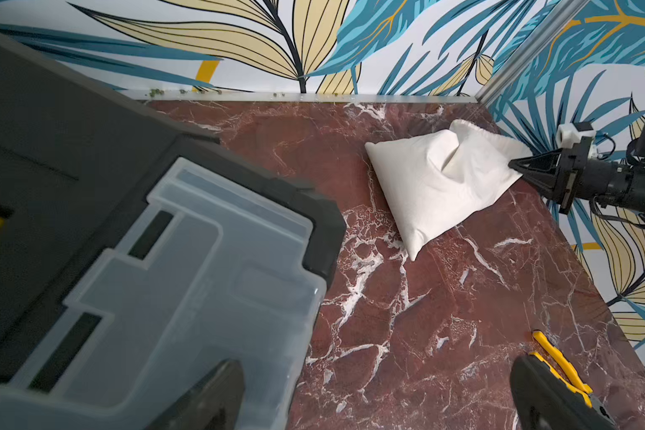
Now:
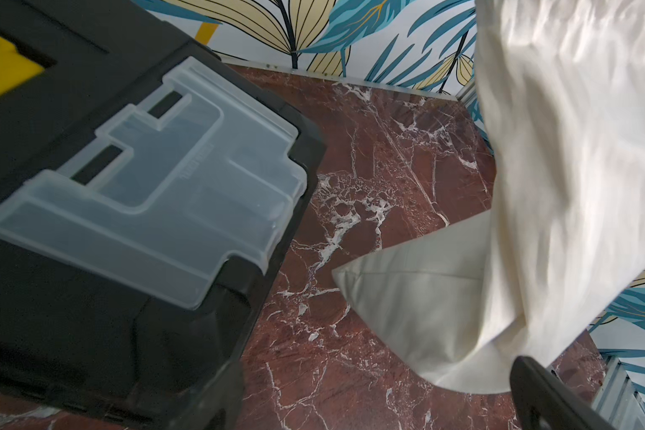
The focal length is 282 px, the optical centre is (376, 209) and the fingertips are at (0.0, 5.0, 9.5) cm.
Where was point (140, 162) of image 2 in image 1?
[123, 327]
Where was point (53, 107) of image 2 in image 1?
[10, 278]
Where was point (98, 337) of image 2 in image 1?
out of view
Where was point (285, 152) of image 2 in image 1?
[299, 260]
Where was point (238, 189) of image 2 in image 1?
[244, 333]
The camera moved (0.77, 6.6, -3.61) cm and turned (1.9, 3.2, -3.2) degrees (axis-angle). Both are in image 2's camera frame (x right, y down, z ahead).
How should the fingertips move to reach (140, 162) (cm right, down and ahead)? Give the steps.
Match in image 1: (123, 327)
Lens distortion: small
With the camera's turn undone = (123, 327) rotated by (-1.9, -3.2, 3.2) degrees = (82, 329)
Shift in y = 329 − 162 = 167 px
Pixels from centre = 329 − 209 = 120 px
Depth = (focal length × move down − pixels from centre × move ahead) / shift = (282 × 6.6 − 120 × (-3.61)) / 167 = (1861.2 − (-433.2)) / 167 = 2294.4 / 167 = 13.7 cm
Right of the camera ≈ -11.4 cm
Down from the camera ≈ -2.1 cm
Offset = (right, down, depth) − fingertips = (-11.4, -2.1, 13.7) − (0.0, 5.0, 9.5) = (-11.4, -7.1, 4.2) cm
If I closed now, would that point be between the fingertips? no
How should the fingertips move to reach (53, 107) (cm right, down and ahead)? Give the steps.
Match in image 1: (10, 278)
Lens distortion: small
With the camera's turn undone = (10, 278) rotated by (-1.9, -3.2, 3.2) degrees = (-43, 271)
Shift in y = 271 − 107 = 164 px
Pixels from centre = 271 − 209 = 62 px
Depth = (focal length × move down − pixels from centre × move ahead) / shift = (282 × 6.6 − 62 × (-3.61)) / 164 = (1861.2 − (-223.82)) / 164 = 2085.02 / 164 = 12.7 cm
Right of the camera ≈ -14.6 cm
Down from the camera ≈ -4.3 cm
Offset = (right, down, depth) − fingertips = (-14.6, -4.3, 12.7) − (0.0, 5.0, 9.5) = (-14.6, -9.3, 3.2) cm
If I closed now, would that point be between the fingertips? no
